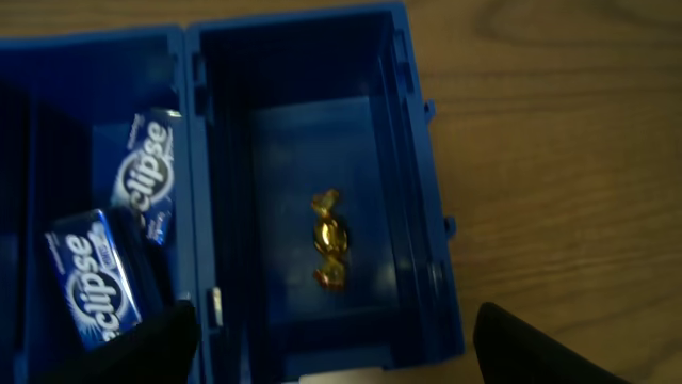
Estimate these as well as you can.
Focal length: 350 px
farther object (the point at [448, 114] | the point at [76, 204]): point at [448, 114]
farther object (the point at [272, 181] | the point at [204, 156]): point at [272, 181]
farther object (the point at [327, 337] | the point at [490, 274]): point at [490, 274]
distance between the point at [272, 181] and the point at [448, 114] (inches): 5.0
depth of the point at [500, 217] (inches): 8.9
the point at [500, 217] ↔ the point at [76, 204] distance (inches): 10.1
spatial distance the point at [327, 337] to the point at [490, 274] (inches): 4.3
